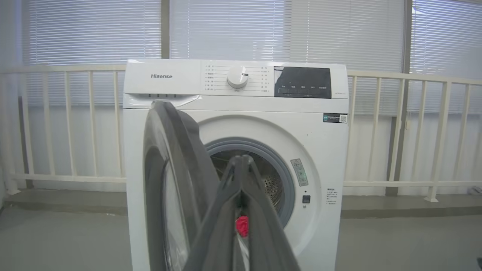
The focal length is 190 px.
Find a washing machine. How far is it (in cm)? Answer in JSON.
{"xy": [266, 107], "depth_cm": 45.5}
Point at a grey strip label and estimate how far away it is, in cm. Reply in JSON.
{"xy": [296, 164], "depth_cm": 48.7}
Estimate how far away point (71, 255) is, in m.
0.808
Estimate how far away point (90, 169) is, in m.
1.150
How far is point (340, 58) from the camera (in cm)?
116.9
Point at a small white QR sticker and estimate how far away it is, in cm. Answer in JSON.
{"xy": [343, 117], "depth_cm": 46.0}
